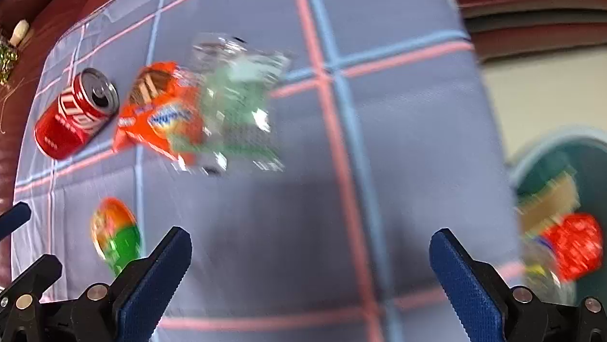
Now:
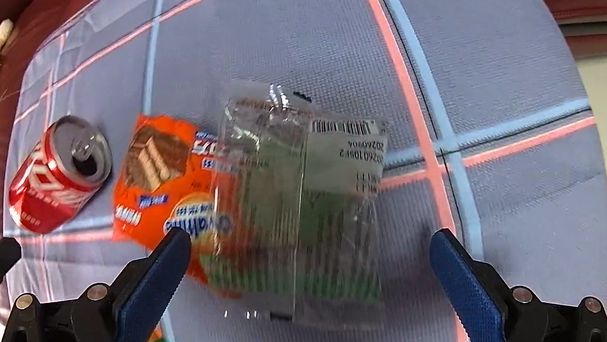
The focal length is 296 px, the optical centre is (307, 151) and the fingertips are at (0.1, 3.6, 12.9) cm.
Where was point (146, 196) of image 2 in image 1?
[141, 108]
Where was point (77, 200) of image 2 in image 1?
[91, 125]
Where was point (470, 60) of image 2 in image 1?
[362, 14]
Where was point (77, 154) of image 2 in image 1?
[95, 92]
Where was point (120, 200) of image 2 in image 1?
[123, 115]
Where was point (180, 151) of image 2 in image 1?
[165, 78]
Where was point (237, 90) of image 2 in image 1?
[201, 38]
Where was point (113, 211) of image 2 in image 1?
[116, 127]
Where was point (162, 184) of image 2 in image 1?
[152, 99]
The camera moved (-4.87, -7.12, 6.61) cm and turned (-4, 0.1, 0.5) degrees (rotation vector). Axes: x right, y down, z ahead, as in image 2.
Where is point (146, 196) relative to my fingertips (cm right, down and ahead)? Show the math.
Same point in image 1: (141, 108)
Lens distortion: too large to triangulate
Estimated depth ≈ 13.9 cm
Right of the camera ≈ -8.5 cm
Down from the camera ≈ 2.4 cm
From the fingertips = (right, down, depth) - fingertips = (-8.5, 2.4, 13.9) - (0.1, 3.6, 12.9) = (-8.6, -1.2, 1.0) cm
Would closing now pinch that exact spot? no
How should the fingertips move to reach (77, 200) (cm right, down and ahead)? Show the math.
Same point in image 1: (91, 125)
Lens distortion: too large to triangulate
Estimated depth ≈ 15.5 cm
Right of the camera ≈ -15.7 cm
Down from the camera ≈ 3.3 cm
From the fingertips = (right, down, depth) - fingertips = (-15.7, 3.3, 15.5) - (0.1, 3.6, 12.9) = (-15.8, -0.3, 2.6) cm
Would closing now pinch that exact spot? no
